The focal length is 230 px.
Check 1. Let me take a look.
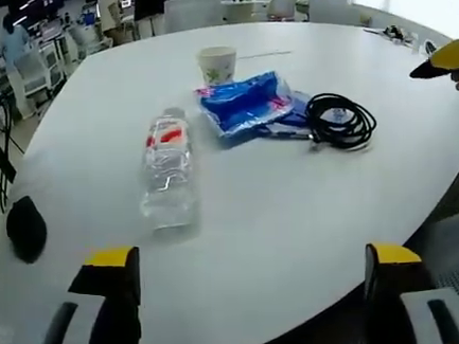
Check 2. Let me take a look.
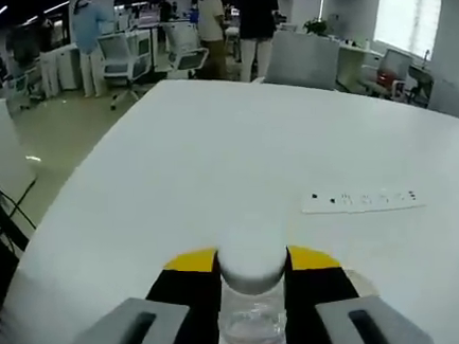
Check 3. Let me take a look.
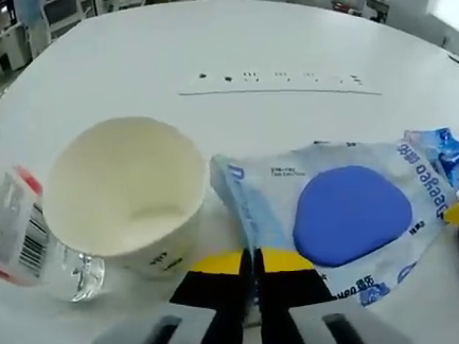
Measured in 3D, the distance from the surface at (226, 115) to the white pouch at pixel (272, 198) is 12 centimeters.
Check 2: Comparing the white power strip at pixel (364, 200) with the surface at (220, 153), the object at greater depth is the surface at (220, 153).
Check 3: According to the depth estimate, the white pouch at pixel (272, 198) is 14 centimeters from the camera.
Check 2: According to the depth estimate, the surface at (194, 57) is 217 centimeters from the camera.
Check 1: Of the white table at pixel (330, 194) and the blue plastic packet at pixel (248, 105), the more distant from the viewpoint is the blue plastic packet.
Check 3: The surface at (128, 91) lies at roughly 25 centimeters from the camera.
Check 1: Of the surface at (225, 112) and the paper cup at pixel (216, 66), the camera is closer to the surface at (225, 112).
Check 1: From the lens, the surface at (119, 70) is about 58 centimeters away.
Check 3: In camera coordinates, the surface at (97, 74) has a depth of 28 centimeters.
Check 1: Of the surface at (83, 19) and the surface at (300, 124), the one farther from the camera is the surface at (83, 19).
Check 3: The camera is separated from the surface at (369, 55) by 36 centimeters.
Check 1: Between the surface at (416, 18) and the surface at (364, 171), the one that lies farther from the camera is the surface at (416, 18).
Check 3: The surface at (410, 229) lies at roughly 13 centimeters from the camera.
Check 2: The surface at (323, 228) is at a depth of 31 centimeters.
